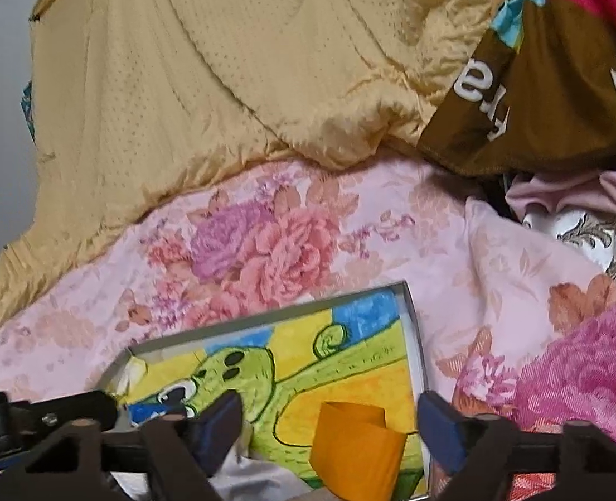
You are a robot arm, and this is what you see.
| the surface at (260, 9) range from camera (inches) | 31.1 |
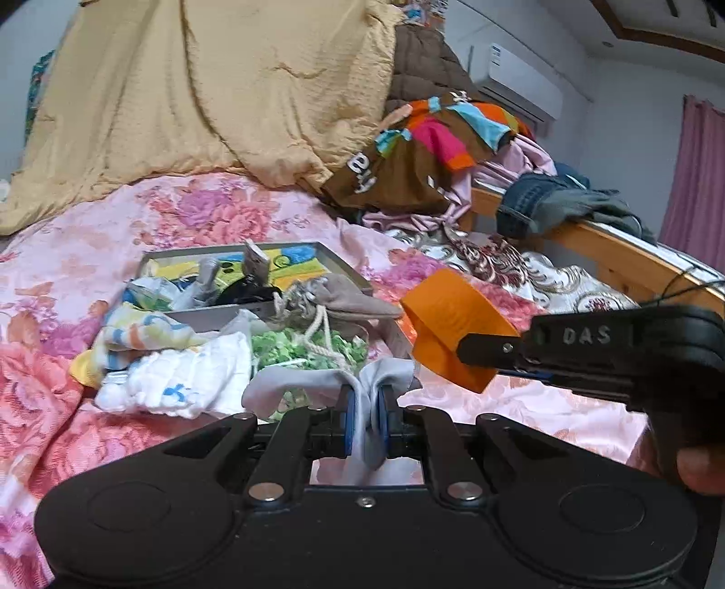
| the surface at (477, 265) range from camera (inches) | 22.4 |
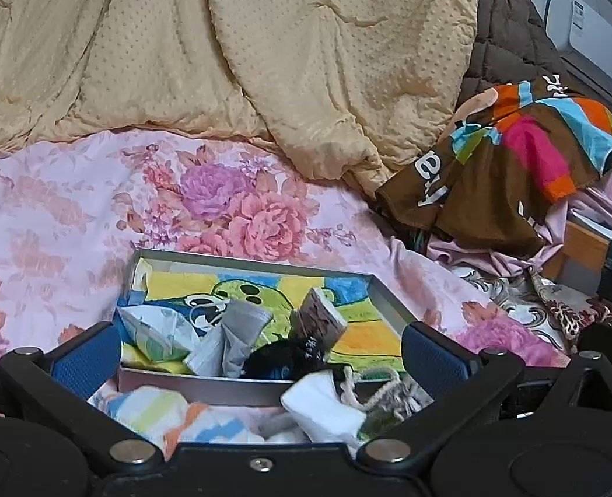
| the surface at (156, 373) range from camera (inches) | 13.5 |
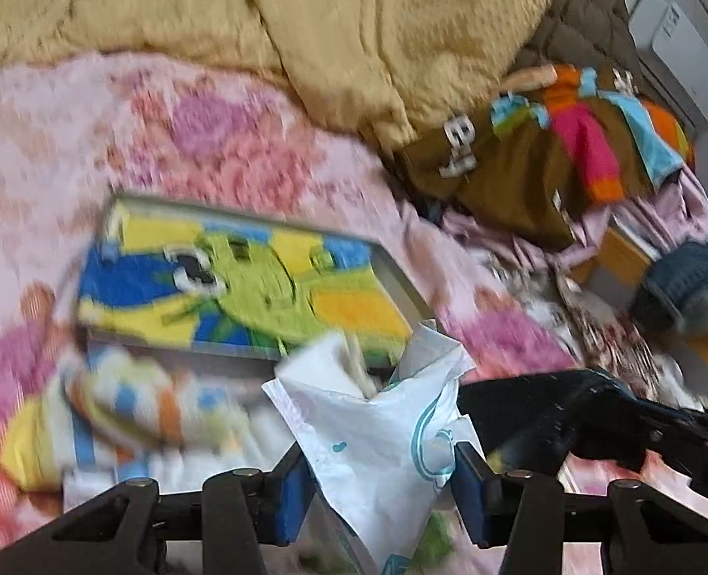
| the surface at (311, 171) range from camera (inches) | 29.1 |
